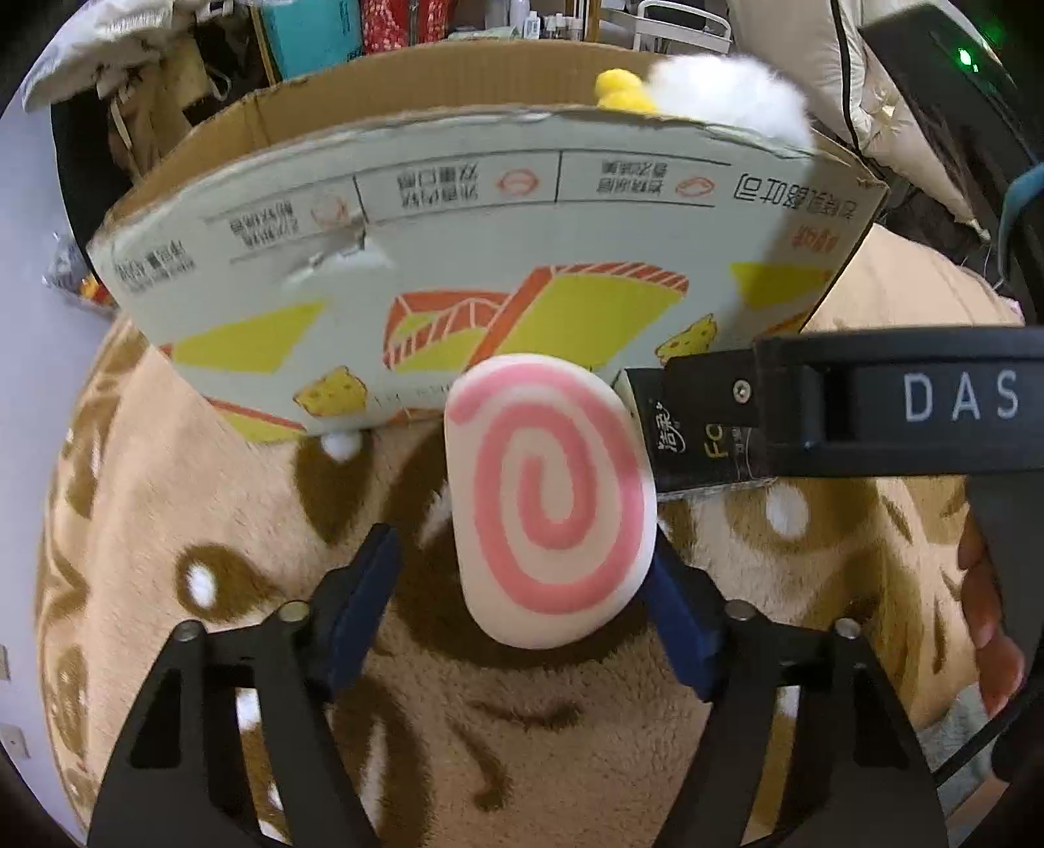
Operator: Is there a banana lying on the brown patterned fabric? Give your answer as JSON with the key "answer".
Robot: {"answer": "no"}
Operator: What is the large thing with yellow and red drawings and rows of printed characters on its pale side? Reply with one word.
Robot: Box
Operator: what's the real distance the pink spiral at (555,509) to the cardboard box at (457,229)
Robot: approximately 6.8 centimeters
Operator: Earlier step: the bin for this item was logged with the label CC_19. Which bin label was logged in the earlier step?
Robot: The bin label logged earlier was CC_19.
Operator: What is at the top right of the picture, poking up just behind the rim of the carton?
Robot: It is a fluffy white thing with a yellow part, perhaps a soft toy.
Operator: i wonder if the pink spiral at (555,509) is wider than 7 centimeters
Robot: no
